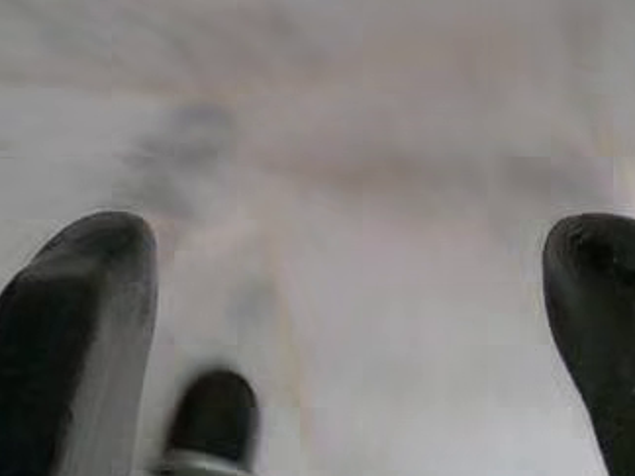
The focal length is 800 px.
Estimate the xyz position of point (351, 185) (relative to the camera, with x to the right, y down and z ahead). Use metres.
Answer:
(0.026, -0.044, 0.661)

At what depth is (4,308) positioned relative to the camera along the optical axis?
0.068 metres

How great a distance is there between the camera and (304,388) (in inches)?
25.57

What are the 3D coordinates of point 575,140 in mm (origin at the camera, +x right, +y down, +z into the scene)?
(220, -86, 712)

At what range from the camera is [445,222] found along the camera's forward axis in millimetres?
669

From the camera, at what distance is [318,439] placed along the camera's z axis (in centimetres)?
64.9

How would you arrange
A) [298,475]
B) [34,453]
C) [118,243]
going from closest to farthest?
1. [34,453]
2. [118,243]
3. [298,475]

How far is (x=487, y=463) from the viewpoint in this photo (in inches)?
26.04

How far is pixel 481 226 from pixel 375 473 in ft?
0.707

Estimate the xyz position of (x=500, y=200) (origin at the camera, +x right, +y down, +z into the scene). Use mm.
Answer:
(149, -32, 680)

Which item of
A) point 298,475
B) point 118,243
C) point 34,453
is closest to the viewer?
point 34,453

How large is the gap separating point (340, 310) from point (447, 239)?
0.106 meters

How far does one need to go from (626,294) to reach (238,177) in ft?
1.896

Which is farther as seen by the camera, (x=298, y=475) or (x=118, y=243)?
(x=298, y=475)

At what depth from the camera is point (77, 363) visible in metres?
0.063

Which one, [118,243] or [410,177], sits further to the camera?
[410,177]

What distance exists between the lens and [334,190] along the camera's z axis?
659 mm

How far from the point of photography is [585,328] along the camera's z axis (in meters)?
0.095

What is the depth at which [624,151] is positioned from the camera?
28.30 inches

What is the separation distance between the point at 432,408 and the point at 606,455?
1.897 ft

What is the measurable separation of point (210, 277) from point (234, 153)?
0.337ft

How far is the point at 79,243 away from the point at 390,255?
586mm
